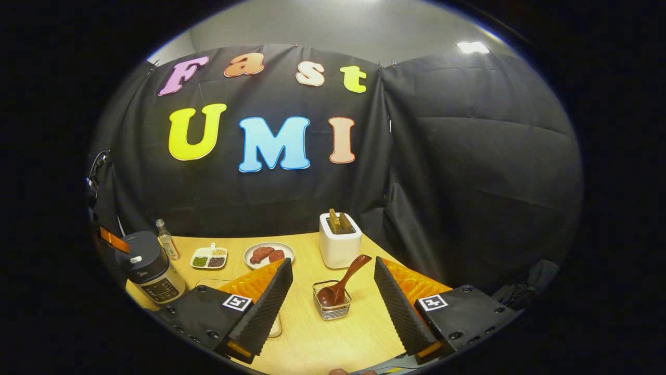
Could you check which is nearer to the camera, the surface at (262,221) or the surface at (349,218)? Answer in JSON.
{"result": "surface at (349,218)"}
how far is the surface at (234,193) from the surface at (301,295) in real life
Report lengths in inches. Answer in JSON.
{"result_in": 23.1}
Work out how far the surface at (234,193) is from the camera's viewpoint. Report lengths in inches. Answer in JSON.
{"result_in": 27.0}
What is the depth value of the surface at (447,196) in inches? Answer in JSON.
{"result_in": 29.3}
